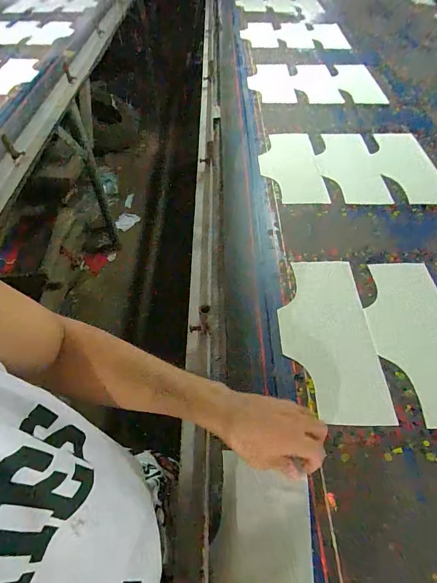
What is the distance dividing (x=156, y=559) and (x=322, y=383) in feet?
1.00

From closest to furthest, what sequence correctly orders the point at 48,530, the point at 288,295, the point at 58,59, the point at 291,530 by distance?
1. the point at 48,530
2. the point at 291,530
3. the point at 288,295
4. the point at 58,59

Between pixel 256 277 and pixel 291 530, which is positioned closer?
pixel 291 530

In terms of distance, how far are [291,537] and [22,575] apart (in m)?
0.30

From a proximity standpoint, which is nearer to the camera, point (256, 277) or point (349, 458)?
point (349, 458)

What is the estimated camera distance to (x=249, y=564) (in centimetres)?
38.3

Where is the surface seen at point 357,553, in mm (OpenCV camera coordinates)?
(159, 301, 380)

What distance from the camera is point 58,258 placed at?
1.60m

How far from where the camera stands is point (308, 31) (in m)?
1.58

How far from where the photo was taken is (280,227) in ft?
2.31

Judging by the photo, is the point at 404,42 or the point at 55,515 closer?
the point at 55,515

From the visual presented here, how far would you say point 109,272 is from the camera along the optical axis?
175.9 cm

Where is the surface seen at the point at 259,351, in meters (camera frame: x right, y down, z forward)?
(0.068, 0.098, 0.542)

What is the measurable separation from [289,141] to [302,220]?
32.6 centimetres

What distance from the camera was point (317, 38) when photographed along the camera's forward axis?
157.4cm

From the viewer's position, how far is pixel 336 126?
976 mm

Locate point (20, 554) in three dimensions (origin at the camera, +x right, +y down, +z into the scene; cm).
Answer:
(-12.0, 15.8, 19.9)

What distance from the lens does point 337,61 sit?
146.9 centimetres

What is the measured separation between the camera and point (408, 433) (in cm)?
45.4

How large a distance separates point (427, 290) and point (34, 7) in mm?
2495

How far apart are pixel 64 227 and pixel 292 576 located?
1613mm

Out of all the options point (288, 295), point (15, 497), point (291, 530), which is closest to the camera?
point (15, 497)

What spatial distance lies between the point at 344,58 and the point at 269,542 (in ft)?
5.83
